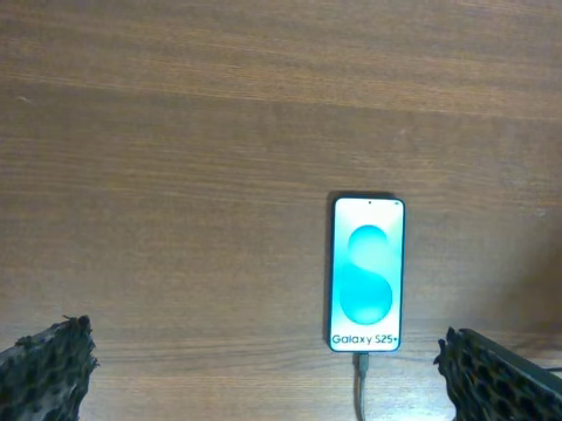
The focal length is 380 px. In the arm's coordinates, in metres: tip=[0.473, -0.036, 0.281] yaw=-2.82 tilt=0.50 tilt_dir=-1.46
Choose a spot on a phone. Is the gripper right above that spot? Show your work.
Phone: at (369, 218)
Where the gripper would land: (240, 255)
Offset right in the image ~ 0.131 m
Offset up in the image ~ 0.039 m
Image right, in the arm's axes = (cos(yaw), sin(yaw)) = (cos(-2.82), sin(-2.82)) = (-0.949, -0.316)
Image up, in the arm's axes = (-sin(yaw), cos(yaw)) = (0.316, -0.949)
Move = offset right * image right + offset up * image up = 0.131 * (-0.949, -0.316) + 0.039 * (0.316, -0.949) = (-0.112, -0.078) m
Target = tip + move = (0.473, -0.036) + (-0.112, -0.078) = (0.361, -0.114) m
Distance to move = sqrt((-0.112)**2 + (-0.078)**2) = 0.136 m
Lined up (within 0.02 m)? 0.136 >= 0.02, so no
